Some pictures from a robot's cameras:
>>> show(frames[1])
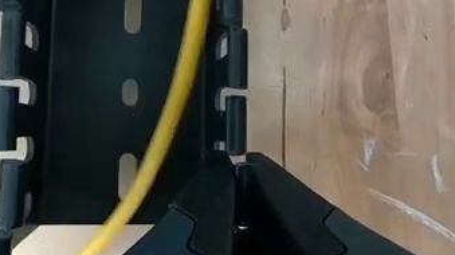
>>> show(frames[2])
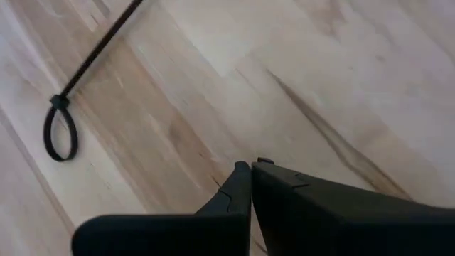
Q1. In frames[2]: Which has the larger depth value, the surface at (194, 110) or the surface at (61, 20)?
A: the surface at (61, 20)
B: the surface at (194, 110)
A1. A

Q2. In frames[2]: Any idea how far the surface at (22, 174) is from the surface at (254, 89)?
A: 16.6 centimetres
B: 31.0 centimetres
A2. A

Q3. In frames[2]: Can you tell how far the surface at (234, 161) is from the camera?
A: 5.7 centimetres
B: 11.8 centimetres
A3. B

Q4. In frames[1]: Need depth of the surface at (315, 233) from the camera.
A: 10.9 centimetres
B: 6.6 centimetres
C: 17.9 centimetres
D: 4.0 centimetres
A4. B

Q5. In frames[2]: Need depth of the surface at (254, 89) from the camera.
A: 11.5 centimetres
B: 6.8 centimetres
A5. A

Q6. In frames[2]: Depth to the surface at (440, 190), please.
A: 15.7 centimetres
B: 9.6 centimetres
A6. B

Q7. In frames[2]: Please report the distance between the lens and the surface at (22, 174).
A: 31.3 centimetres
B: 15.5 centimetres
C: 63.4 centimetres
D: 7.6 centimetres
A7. B

